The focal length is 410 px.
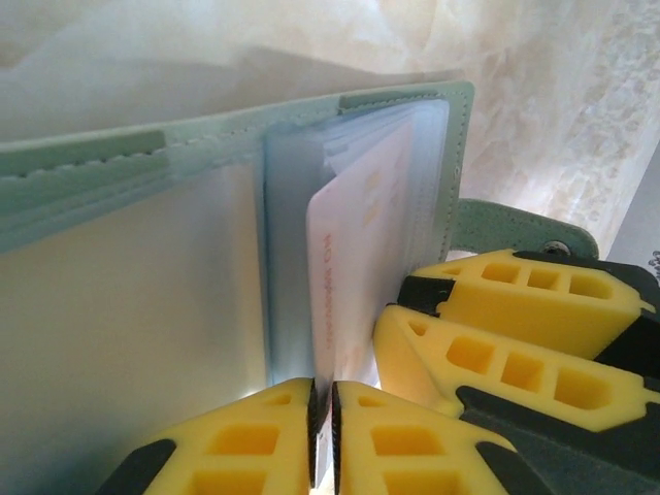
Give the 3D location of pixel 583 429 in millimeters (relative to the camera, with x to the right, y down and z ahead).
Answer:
(49, 34, 75)

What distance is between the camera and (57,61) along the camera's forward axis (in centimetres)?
5.5

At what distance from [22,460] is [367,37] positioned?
0.348 ft

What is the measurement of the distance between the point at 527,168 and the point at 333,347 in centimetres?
14.7

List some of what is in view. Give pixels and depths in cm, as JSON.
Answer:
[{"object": "white credit card", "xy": [356, 237], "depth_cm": 9.4}]

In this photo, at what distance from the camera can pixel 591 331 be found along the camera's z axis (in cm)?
10.8

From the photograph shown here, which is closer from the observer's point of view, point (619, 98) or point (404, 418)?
point (404, 418)

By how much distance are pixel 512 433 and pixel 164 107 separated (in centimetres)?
8.6

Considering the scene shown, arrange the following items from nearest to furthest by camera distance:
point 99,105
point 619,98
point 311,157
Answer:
point 99,105
point 311,157
point 619,98

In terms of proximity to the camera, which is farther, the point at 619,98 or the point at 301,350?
the point at 619,98

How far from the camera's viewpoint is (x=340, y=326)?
0.100 m

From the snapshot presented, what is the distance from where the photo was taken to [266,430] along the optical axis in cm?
7.0

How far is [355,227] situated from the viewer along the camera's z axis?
92mm

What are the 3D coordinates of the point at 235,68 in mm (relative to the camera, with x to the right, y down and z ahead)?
(-16, -33, 73)

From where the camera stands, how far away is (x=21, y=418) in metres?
0.064

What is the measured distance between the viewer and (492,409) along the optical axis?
3.19 inches

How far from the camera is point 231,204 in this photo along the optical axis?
80 millimetres

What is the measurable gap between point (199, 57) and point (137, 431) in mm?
73
